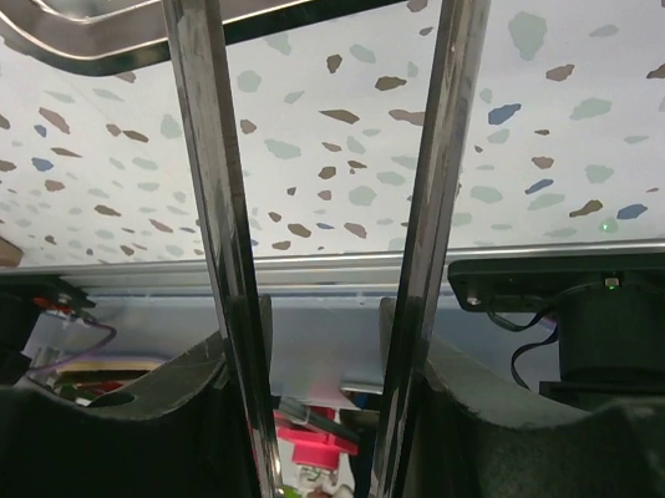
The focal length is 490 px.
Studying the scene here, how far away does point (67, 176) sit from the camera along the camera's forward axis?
12.68 inches

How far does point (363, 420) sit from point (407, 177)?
103.6 cm

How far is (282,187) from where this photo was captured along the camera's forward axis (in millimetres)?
293

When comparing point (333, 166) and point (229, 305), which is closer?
point (229, 305)

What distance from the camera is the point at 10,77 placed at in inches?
9.61

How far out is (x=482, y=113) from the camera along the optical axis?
21.4cm

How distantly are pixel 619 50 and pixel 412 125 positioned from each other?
86 millimetres

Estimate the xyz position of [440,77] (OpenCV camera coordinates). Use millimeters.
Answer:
(14, -22, 62)

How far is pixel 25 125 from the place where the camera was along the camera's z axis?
278 millimetres

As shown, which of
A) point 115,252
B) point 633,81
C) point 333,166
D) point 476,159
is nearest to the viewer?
point 633,81

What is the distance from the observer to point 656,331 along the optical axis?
290 mm

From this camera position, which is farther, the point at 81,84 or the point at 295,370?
the point at 295,370

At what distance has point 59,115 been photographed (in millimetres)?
265

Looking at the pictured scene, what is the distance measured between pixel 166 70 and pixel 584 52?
17.4cm

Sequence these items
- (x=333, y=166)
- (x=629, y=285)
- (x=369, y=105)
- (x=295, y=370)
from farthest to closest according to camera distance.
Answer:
(x=295, y=370) > (x=629, y=285) > (x=333, y=166) > (x=369, y=105)

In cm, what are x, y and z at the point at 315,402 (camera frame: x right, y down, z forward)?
(-3.0, 27.1, 86.4)

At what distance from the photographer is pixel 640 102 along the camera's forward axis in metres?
0.195

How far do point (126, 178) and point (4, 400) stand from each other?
30.5cm

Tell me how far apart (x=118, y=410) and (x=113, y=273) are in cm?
45.2

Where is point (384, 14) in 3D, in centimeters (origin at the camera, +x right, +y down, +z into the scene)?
(1.9, -8.6, 17.9)

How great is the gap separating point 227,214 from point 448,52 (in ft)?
0.121

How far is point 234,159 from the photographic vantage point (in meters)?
0.069
